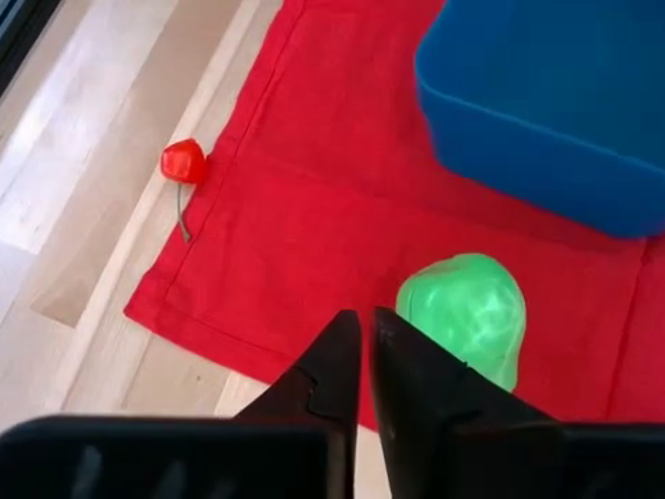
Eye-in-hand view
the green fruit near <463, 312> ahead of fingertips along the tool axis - 5.0 cm
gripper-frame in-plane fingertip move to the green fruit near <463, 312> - Right: 4.5 cm / down: 2.0 cm
